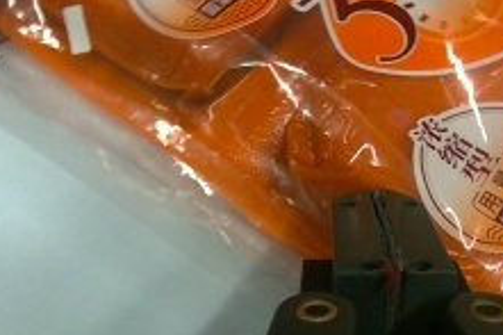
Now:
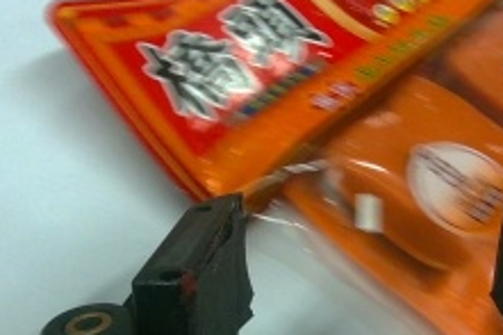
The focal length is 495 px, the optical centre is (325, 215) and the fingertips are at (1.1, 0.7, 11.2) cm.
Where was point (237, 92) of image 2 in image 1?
out of view
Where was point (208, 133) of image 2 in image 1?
out of view
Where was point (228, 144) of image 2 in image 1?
out of view
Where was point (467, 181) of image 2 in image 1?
out of view
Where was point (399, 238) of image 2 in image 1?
[117, 54]
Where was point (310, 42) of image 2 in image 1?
out of view
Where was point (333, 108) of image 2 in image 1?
out of view
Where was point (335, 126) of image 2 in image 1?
out of view
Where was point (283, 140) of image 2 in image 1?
out of view
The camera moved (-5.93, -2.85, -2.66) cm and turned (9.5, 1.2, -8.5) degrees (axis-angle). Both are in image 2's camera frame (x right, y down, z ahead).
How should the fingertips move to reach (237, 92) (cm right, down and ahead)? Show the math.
Match in image 1: out of view, so can't triangulate
Estimated depth ≈ 16.3 cm
Right of the camera = (x − centre x) × depth ÷ focal length = (237 − 325) × 16.3 ÷ 495 = -2.9 cm
Down from the camera = (y − centre y) × depth ÷ focal length = (92 − 215) × 16.3 ÷ 495 = -4.1 cm
From the fingertips = (right, down, depth) − fingertips = (-2.9, -4.1, 16.3) − (1.1, 0.7, 11.2) = (-4.0, -4.8, 5.1) cm
Between the fingers? no
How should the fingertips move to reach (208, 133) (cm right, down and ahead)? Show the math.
Match in image 1: out of view, so can't triangulate
Estimated depth ≈ 15.3 cm
Right of the camera = (x − centre x) × depth ÷ focal length = (208 − 325) × 15.3 ÷ 495 = -3.6 cm
Down from the camera = (y − centre y) × depth ÷ focal length = (133 − 215) × 15.3 ÷ 495 = -2.5 cm
From the fingertips = (right, down, depth) − fingertips = (-3.6, -2.5, 15.3) − (1.1, 0.7, 11.2) = (-4.7, -3.2, 4.1) cm
Between the fingers? no
